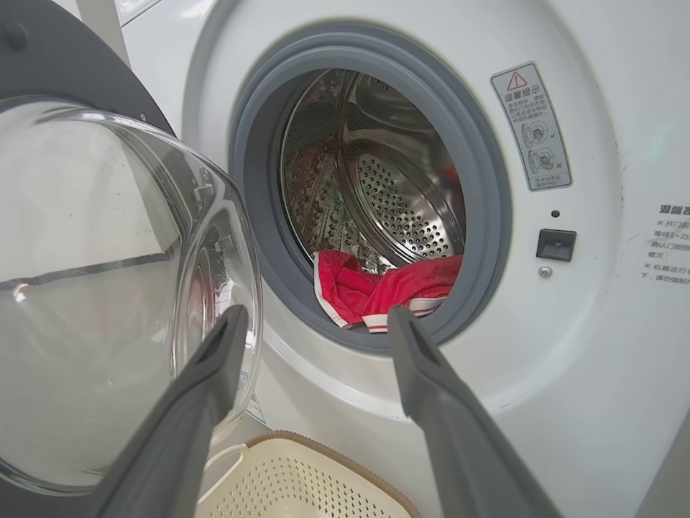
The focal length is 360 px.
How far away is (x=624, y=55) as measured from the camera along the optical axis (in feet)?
0.606

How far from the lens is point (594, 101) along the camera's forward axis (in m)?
0.202

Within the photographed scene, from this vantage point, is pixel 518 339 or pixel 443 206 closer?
pixel 518 339

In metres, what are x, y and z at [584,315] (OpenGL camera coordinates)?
(0.164, -0.039, -0.254)

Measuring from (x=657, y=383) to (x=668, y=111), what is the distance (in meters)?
0.164

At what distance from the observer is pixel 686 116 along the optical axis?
0.181 meters

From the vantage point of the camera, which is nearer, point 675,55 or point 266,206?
point 675,55

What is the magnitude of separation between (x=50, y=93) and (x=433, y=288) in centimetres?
38.5

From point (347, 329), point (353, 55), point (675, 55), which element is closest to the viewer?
point (675, 55)

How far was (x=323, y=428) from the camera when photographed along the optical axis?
474 millimetres

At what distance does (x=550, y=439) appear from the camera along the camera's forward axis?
28.8 cm

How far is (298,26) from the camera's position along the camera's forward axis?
288 mm

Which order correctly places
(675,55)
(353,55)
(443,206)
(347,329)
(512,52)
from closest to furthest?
1. (675,55)
2. (512,52)
3. (353,55)
4. (347,329)
5. (443,206)

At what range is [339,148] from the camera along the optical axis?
65.6 centimetres

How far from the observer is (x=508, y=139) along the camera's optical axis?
24.5 centimetres

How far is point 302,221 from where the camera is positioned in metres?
0.538

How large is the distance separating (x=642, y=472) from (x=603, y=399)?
0.061m

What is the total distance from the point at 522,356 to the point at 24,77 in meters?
0.396

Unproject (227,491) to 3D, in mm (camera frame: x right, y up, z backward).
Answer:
(-157, -314, -452)

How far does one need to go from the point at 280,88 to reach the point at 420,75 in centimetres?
14.0

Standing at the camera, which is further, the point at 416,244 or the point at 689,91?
the point at 416,244

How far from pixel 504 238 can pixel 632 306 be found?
0.280 feet

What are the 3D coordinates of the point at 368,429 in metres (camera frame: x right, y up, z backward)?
(0.028, -0.204, -0.421)
